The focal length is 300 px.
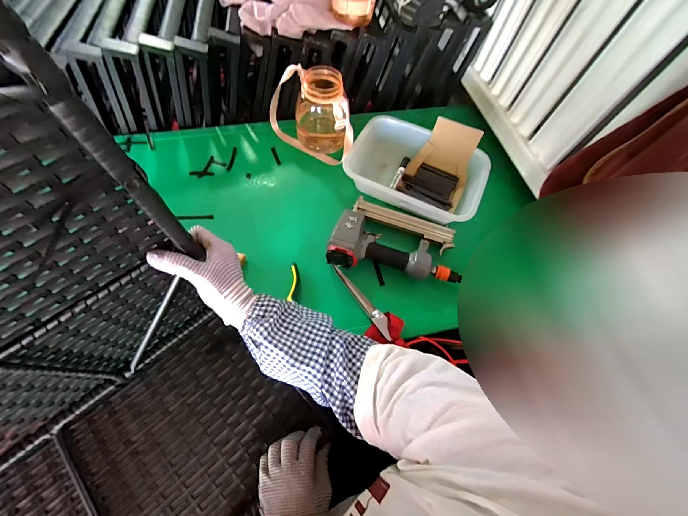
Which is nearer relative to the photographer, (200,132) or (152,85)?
(152,85)

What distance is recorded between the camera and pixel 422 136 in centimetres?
67.4

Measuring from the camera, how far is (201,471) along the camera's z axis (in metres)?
0.423

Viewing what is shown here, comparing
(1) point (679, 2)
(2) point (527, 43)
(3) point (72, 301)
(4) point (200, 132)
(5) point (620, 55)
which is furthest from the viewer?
(4) point (200, 132)

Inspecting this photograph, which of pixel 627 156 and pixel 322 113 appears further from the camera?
pixel 322 113

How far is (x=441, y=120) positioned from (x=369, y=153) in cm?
16.5

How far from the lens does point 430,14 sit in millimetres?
623

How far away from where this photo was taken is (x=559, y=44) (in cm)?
54.0

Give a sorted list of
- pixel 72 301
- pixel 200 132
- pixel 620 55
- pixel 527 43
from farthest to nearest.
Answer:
pixel 200 132 → pixel 527 43 → pixel 620 55 → pixel 72 301

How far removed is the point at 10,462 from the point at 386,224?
67.5 cm

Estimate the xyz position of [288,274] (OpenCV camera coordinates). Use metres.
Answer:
(-0.107, 0.031, 0.570)

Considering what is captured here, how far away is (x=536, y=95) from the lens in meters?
0.603

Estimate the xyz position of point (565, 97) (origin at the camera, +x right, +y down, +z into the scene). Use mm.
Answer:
(411, -297, 549)

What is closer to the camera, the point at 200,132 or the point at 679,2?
the point at 679,2

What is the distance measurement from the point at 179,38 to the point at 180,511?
79.6cm

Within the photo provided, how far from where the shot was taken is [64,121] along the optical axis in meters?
0.189

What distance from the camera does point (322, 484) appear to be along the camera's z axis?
1.324 ft

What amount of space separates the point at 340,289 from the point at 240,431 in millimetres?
276

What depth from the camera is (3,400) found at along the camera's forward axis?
1.104 feet

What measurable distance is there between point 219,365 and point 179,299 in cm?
13.2

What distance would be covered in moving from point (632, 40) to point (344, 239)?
1.720 ft

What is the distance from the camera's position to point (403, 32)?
0.641 meters

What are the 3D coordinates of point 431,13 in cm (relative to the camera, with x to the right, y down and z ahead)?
(18.3, -51.3, 62.2)
